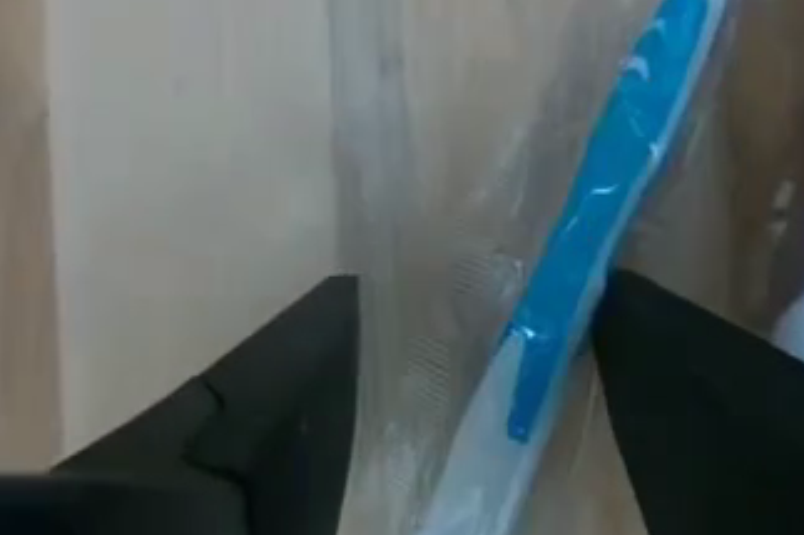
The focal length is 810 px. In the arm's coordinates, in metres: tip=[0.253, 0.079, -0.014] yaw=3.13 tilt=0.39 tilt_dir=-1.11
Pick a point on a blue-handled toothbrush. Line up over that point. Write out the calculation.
Blue-handled toothbrush: pixel (606, 197)
Going straight down, the gripper lands at: (487, 294)
Gap right in the image ≈ 0.015 m
Gap up in the image ≈ 0.014 m
Image right, in the arm's axes = (cos(yaw), sin(yaw)) = (cos(3.13), sin(3.13)) = (-1.000, 0.012)
Image up, in the arm's axes = (-sin(yaw), cos(yaw)) = (-0.012, -1.000)
Move = gap right × image right + gap up × image up = 0.015 × (-1.000, 0.012) + 0.014 × (-0.012, -1.000) = (-0.015, -0.014) m
Target = tip + move = (0.253, 0.079) + (-0.015, -0.014) = (0.238, 0.065) m
Distance to move = √((-0.015)² + (-0.014)²) = 0.021 m
Lined up before moving (within 0.02 m)? 0.021 ≥ 0.02, so no
